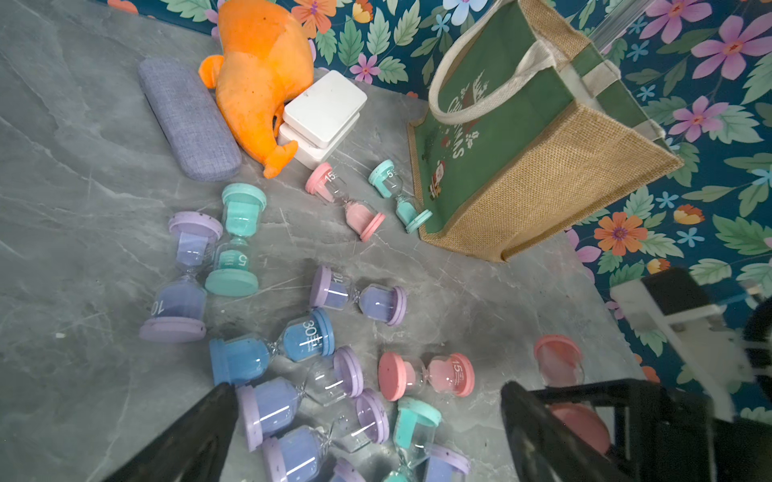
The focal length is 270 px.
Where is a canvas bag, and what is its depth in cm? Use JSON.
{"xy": [543, 167], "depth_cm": 29.8}
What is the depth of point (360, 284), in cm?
33.4
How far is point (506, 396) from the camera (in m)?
0.09
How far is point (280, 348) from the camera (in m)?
0.24
